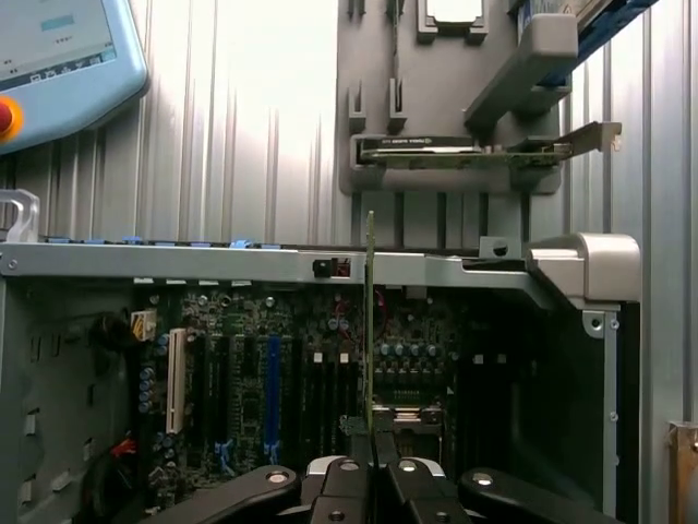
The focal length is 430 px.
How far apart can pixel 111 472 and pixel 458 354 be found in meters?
0.290

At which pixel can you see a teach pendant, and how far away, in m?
(55,56), 0.360 m

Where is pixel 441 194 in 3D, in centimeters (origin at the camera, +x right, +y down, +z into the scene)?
(8.8, -6.8, 40.5)

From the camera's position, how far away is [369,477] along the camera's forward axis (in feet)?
0.311

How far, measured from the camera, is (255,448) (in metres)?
0.370

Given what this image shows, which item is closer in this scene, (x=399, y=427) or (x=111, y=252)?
(x=111, y=252)

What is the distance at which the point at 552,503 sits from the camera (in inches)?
3.23

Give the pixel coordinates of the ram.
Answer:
(370, 317)

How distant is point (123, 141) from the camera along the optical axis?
39.4 cm

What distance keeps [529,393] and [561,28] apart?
26.5 centimetres

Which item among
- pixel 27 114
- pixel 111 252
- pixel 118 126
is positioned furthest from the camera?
pixel 118 126

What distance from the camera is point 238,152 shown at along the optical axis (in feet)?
1.302

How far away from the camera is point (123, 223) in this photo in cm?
39.1

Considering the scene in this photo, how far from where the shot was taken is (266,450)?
0.358 m

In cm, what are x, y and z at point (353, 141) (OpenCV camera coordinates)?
(0.5, -10.5, 35.9)

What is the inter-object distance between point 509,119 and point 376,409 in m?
0.291

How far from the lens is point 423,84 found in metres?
0.395

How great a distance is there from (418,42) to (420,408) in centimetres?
33.3

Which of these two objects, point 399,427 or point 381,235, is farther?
point 381,235
